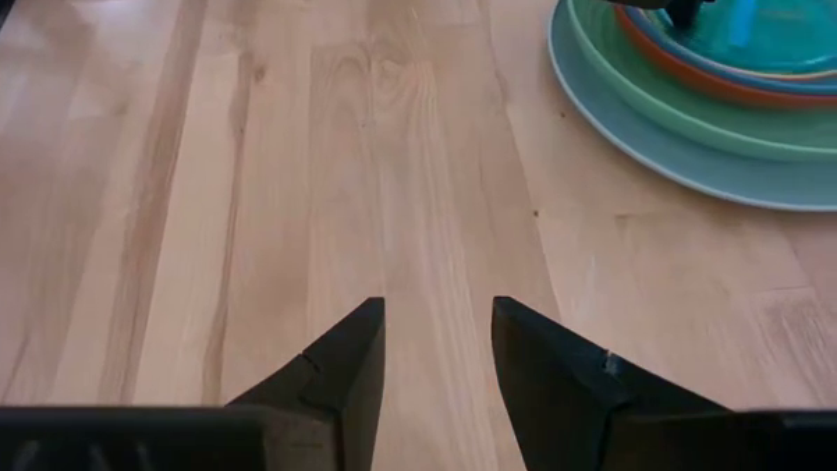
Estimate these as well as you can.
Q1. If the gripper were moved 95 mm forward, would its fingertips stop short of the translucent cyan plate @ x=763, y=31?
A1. yep

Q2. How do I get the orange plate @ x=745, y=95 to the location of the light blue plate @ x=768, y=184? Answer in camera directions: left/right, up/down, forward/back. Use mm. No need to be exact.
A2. right 9 mm, then down 52 mm, then back 4 mm

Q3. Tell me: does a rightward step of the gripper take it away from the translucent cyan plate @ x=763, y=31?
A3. nope

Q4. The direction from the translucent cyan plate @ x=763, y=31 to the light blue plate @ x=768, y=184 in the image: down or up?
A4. down

